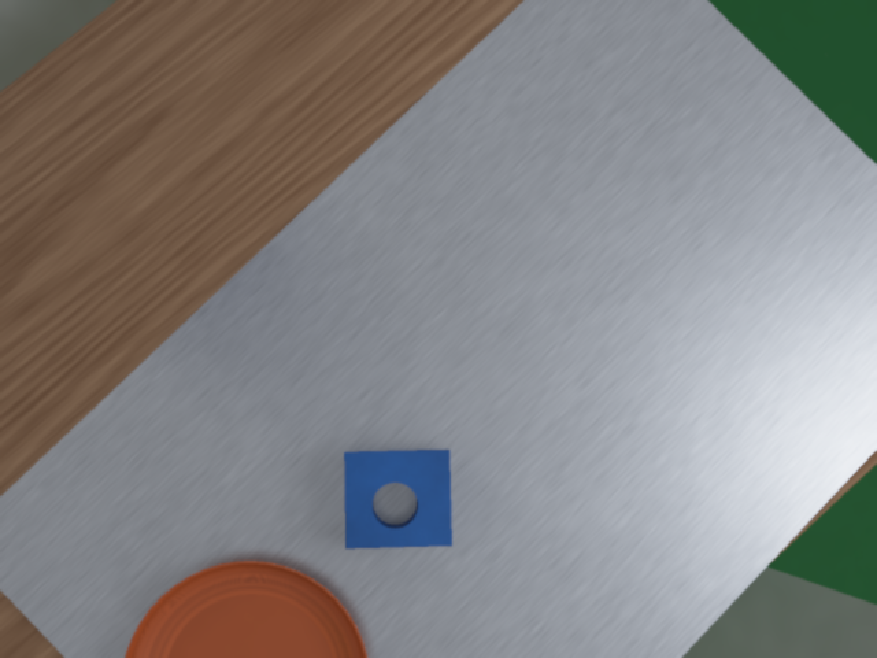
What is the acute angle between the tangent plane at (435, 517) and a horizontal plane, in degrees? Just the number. 0
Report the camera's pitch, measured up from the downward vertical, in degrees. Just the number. 7
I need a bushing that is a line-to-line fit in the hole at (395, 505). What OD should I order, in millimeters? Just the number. 31
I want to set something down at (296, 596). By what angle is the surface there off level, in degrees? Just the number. 19
